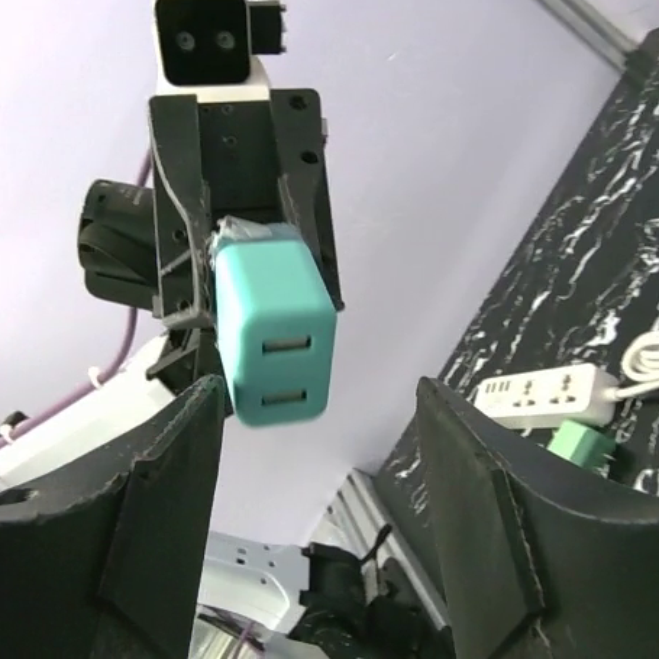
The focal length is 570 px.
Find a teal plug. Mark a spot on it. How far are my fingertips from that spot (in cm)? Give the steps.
Where the fingertips would meet: pixel (319, 391), depth ~ 14.9 cm
Teal plug: pixel (277, 315), depth ~ 13.5 cm
Forward = object depth - fingertip depth = 13.5 - 14.9 = -1.4 cm
Right of the fingertips ~ -1.0 cm
Down from the fingertips ~ -2.0 cm
Distance = sqrt(forward**2 + right**2 + down**2) = sqrt((-1.4)**2 + (-1.0)**2 + (-2.0)**2) = 2.6 cm
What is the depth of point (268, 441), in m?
0.839
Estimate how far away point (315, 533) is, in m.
0.881
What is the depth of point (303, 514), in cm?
87.7
